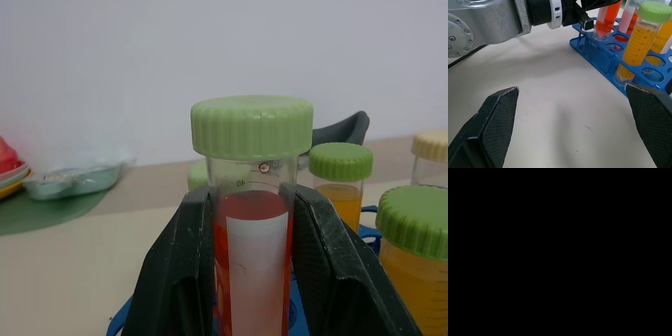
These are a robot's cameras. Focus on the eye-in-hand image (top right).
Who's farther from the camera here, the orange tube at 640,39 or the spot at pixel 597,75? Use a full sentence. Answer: Comparing the orange tube at 640,39 with the spot at pixel 597,75, the object at greater depth is the spot at pixel 597,75.
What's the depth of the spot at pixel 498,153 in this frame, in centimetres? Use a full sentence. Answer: Measured from the camera, the spot at pixel 498,153 is 6.7 centimetres away.
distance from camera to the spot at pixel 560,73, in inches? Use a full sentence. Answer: The spot at pixel 560,73 lies at roughly 9.9 inches from the camera.
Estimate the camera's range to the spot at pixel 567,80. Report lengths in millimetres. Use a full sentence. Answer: The depth of the spot at pixel 567,80 is 243 millimetres.
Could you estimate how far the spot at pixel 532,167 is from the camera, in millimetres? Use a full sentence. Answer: The camera sees the spot at pixel 532,167 at a depth of 149 millimetres.
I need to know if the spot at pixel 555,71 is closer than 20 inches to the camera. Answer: Yes
